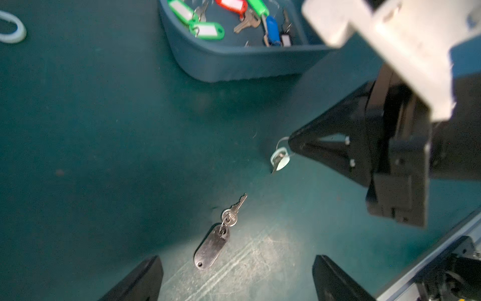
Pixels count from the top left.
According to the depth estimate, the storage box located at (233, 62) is 0.171m from the camera.
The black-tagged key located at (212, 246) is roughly 0.023m across.
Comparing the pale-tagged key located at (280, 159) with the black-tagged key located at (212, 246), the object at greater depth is the pale-tagged key.
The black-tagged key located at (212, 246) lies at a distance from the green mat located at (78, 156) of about 0.154m.
